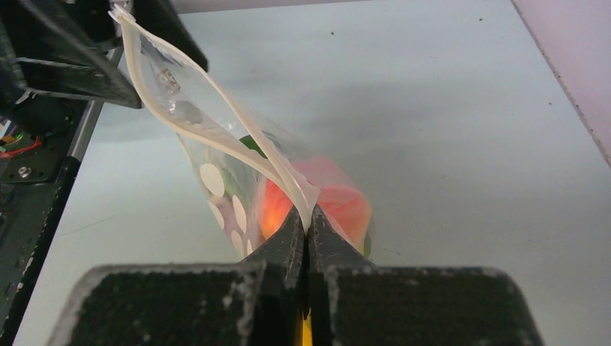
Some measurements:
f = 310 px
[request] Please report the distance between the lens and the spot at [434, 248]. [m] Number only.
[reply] 0.353
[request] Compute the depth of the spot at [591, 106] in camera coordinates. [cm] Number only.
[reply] 42.6
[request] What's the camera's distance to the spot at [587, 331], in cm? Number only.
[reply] 30.5
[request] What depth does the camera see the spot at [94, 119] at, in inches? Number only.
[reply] 18.7
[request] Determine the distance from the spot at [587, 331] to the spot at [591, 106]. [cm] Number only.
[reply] 30.2
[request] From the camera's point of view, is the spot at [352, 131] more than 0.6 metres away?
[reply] no
